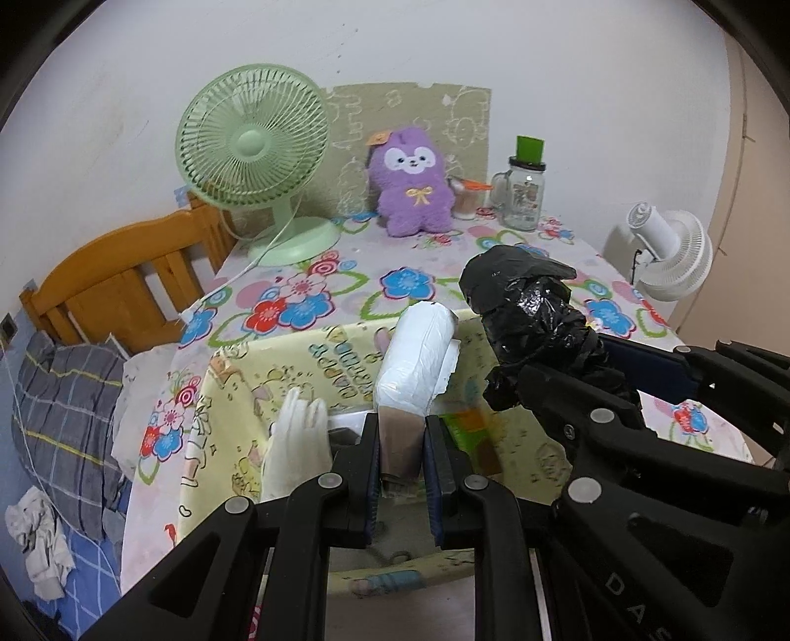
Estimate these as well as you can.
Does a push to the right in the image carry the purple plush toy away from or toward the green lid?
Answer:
toward
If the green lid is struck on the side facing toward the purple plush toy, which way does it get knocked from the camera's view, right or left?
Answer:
right
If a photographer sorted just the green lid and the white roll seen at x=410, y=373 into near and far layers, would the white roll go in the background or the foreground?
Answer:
the foreground
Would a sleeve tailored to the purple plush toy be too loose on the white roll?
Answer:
yes
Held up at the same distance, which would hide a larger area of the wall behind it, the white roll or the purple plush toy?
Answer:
the purple plush toy
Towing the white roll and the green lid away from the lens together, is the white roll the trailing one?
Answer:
yes
